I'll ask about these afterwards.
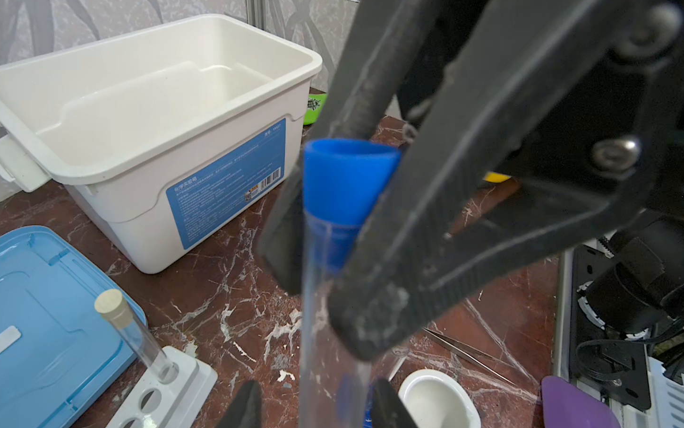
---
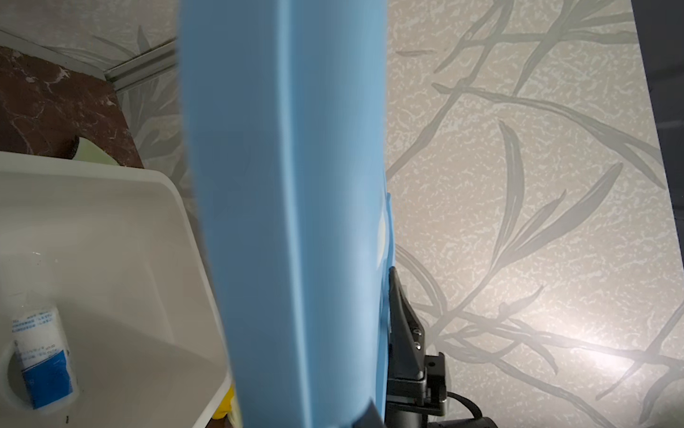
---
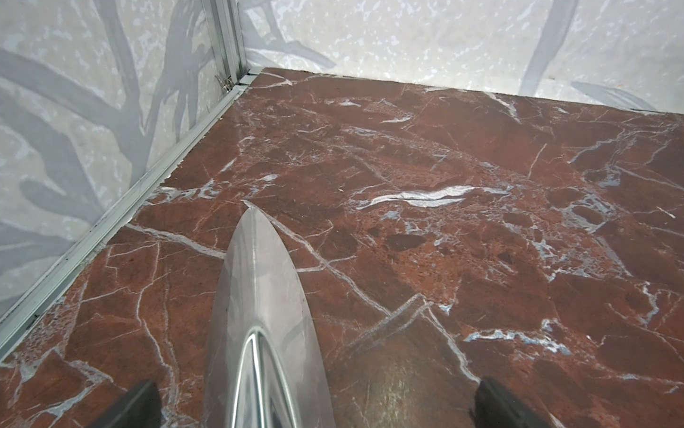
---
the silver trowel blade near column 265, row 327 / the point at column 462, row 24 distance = 0.385 m
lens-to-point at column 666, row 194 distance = 0.274 m
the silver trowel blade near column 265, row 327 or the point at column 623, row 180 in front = the silver trowel blade near column 265, row 327
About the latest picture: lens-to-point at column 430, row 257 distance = 0.224 m
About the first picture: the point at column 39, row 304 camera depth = 0.321 m
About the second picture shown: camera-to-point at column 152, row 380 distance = 0.346 m
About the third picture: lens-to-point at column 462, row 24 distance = 0.383 m
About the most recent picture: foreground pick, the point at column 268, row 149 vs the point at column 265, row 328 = the point at column 265, row 328
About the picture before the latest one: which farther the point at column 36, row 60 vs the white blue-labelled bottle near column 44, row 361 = the point at column 36, row 60
